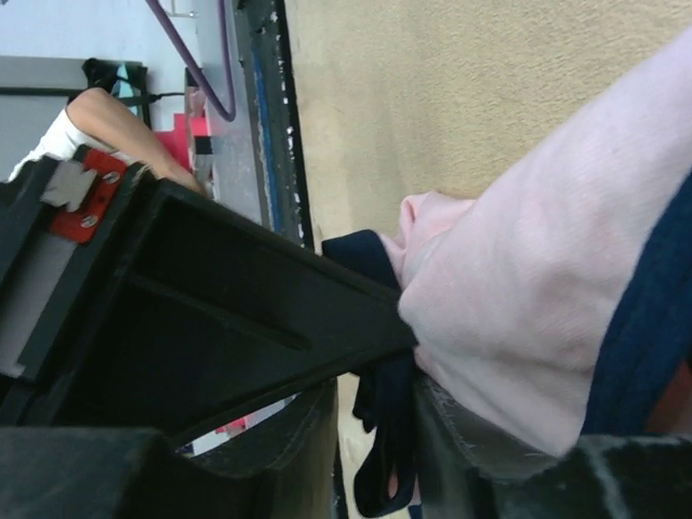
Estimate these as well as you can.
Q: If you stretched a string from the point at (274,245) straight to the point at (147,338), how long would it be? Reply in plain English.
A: Straight-line distance, the point at (274,245) to the point at (147,338): 38 mm.
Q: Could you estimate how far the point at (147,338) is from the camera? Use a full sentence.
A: From the viewpoint of this photo, the point at (147,338) is 117 mm away.
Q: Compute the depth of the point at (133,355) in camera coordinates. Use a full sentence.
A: The point at (133,355) sits 116 mm from the camera.
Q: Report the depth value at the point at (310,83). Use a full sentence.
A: The depth at the point at (310,83) is 244 mm.
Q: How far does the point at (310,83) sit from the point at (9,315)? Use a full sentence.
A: The point at (9,315) and the point at (310,83) are 186 mm apart.
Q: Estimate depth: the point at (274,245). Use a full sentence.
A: The camera's distance to the point at (274,245) comes out to 121 mm.
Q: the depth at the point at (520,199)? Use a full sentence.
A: The camera sees the point at (520,199) at a depth of 78 mm.
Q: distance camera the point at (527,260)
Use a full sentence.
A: From where the picture was taken, the point at (527,260) is about 76 mm away.
